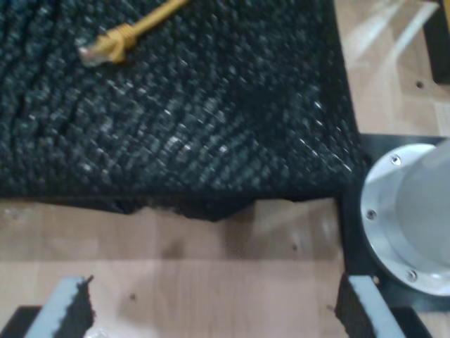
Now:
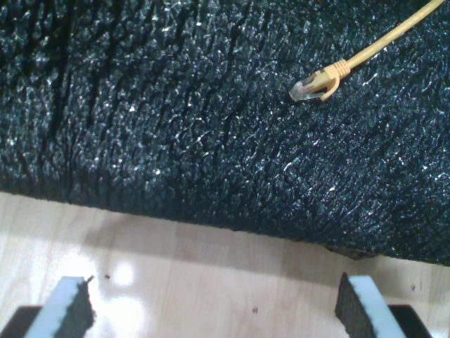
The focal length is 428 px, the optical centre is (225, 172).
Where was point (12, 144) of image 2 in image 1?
out of view
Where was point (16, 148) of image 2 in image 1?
out of view
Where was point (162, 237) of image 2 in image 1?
[28, 241]
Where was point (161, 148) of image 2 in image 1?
out of view
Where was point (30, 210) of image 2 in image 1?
out of view
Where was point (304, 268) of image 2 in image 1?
[179, 247]
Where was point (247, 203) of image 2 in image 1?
[51, 167]
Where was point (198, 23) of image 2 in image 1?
out of view
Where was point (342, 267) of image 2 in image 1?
[219, 239]
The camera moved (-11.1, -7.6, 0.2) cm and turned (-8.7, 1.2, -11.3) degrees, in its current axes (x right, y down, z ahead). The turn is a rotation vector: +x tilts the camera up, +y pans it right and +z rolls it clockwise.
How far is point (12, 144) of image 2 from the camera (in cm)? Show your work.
Match in image 1: out of view, so can't triangulate
Depth by eye ≈ 22.6 cm
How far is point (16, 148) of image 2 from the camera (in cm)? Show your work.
Match in image 1: out of view, so can't triangulate
Depth by eye ≈ 22.6 cm
